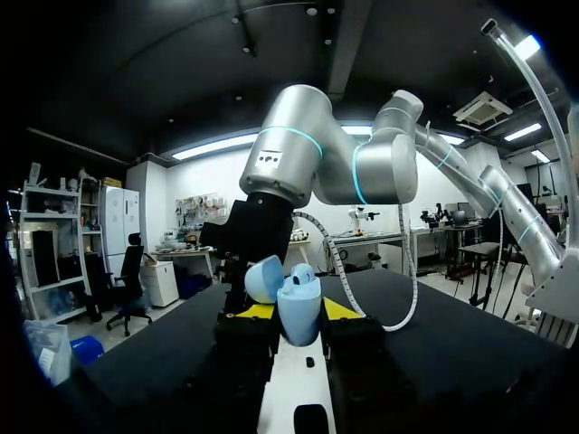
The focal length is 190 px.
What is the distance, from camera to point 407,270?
97.88 inches

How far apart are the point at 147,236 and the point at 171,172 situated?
1.481 meters

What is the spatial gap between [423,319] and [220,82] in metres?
3.440

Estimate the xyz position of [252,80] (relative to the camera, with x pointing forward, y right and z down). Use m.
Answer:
(2.280, -0.788, -2.317)

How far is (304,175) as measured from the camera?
0.221m

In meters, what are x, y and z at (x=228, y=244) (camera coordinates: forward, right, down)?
(0.205, -0.084, 0.019)

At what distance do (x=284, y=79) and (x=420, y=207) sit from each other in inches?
126.94

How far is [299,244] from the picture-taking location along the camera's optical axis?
2653 millimetres

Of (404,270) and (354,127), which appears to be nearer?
(404,270)

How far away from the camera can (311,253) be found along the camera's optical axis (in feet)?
10.116

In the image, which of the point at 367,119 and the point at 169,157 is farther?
the point at 169,157

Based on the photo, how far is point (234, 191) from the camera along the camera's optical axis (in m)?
3.166

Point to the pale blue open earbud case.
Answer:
[293,306]

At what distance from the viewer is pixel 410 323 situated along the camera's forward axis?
27.6 centimetres

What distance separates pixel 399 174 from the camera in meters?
0.235

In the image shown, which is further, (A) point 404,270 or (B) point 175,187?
(B) point 175,187

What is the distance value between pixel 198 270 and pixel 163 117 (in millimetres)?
3023

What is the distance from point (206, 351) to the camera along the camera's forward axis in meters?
0.241
